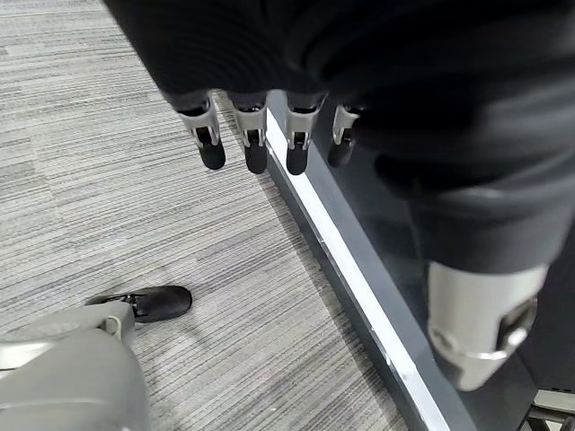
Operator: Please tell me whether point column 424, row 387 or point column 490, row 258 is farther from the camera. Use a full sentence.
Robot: When point column 424, row 387 and point column 490, row 258 are compared by camera distance, the farther is point column 424, row 387.
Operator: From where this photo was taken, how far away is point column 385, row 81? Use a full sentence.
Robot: Measured from the camera, point column 385, row 81 is 4.9 cm away.
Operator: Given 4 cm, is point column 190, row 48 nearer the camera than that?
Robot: No
